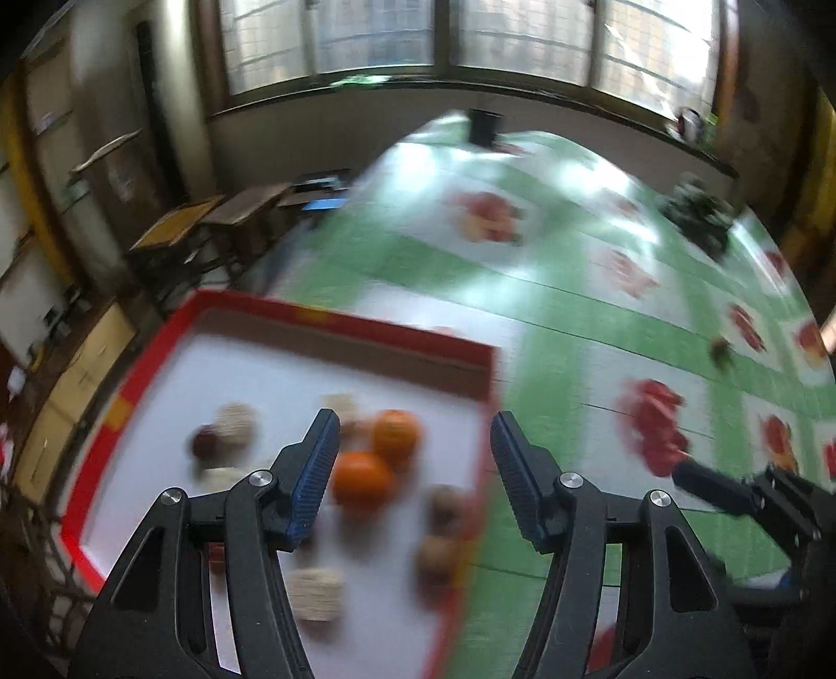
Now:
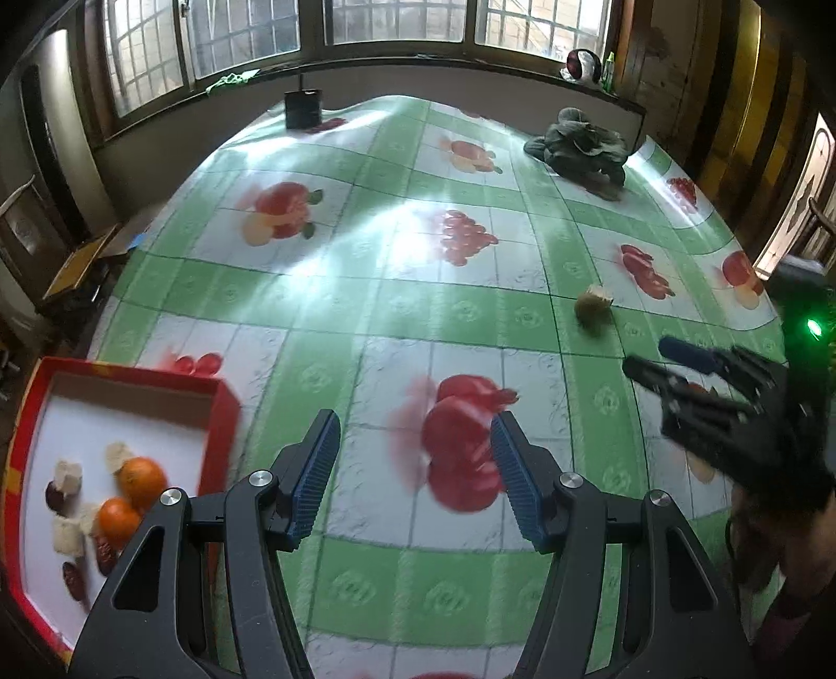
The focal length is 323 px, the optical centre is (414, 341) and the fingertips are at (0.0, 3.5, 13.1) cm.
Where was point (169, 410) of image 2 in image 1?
[409, 372]
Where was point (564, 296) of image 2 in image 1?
[702, 336]
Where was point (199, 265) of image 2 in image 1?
[412, 244]
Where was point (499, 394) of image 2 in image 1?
[675, 398]
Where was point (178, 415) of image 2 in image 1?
[429, 378]
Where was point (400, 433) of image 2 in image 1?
[621, 415]
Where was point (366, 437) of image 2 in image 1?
[599, 415]
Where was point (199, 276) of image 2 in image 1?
[412, 254]
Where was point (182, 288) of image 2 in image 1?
[393, 260]
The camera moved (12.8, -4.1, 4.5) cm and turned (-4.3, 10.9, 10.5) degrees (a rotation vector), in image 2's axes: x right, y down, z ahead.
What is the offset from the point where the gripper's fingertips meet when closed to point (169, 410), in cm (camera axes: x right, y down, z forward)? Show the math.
Same point in image 1: (409, 372)
Lens distortion: too large to triangulate
Depth by eye ≈ 17.6 cm
Right of the camera ≈ -17.4 cm
Down from the camera ≈ 4.9 cm
Offset = (right, down, depth) - fingertips = (-17.4, 4.9, 17.6) - (0.0, 3.5, 13.1) = (-17.4, 1.4, 4.5) cm
Is that point where the fingertips would close? no
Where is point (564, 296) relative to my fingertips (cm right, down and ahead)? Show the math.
Same point in image 1: (702, 336)
Lens distortion: too large to triangulate
Depth by eye ≈ 25.7 cm
Right of the camera ≈ 13.0 cm
Down from the camera ≈ -3.9 cm
Offset = (right, down, depth) - fingertips = (13.0, -3.9, 25.7) - (0.0, 3.5, 13.1) = (13.0, -7.4, 12.6) cm
Is that point where the fingertips would close? no
